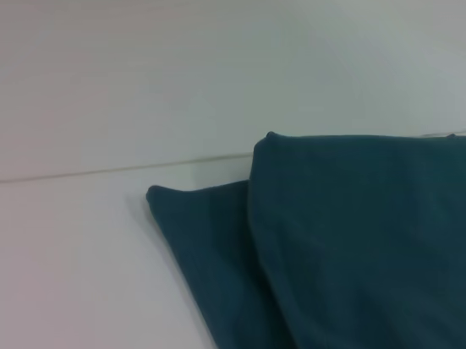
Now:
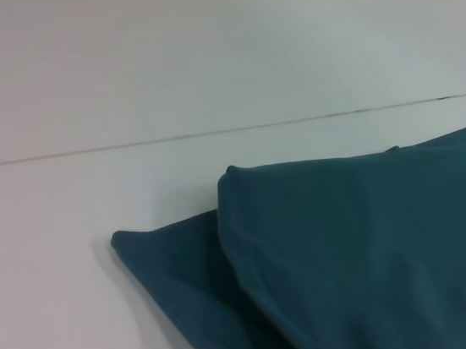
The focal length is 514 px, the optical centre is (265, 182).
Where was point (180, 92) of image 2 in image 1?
[222, 108]
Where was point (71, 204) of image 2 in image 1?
[87, 231]
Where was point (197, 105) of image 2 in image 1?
[240, 122]
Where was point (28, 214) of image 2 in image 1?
[36, 239]
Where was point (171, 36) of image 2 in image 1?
[217, 49]
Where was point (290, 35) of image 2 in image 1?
[348, 50]
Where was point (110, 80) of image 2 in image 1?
[147, 93]
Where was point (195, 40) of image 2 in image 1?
[243, 53]
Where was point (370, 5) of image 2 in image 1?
[437, 21]
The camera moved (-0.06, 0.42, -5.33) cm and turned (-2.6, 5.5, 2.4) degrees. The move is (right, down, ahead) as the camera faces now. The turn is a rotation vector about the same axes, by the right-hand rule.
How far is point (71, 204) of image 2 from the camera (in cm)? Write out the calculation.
In image 1: (87, 231)
Lens distortion: small
Corrected for the turn = (87, 231) rotated by (2.6, -5.5, -2.4) degrees = (32, 218)
Shift in x = 32 − 71 = -39 px
Pixels from centre = 32 − 265 = -233 px
Depth = (focal length × move right − pixels from centre × move ahead) ÷ shift = (514 × (-0.06) − (-233) × (-5.33)) ÷ (-39) = (-30.84 − 1241.89) ÷ (-39) = -1272.73 ÷ (-39) = 32.6 cm
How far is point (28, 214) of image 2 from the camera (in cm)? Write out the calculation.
In image 1: (36, 239)
Lens distortion: small
Corrected for the turn = (36, 239) rotated by (2.6, -5.5, -2.4) degrees = (-22, 229)
Shift in x = -22 − 28 = -50 px
Pixels from centre = -22 − 265 = -287 px
Depth = (focal length × move right − pixels from centre × move ahead) ÷ shift = (514 × (-0.06) − (-287) × (-5.33)) ÷ (-50) = (-30.84 − 1529.71) ÷ (-50) = -1560.55 ÷ (-50) = 31.2 cm
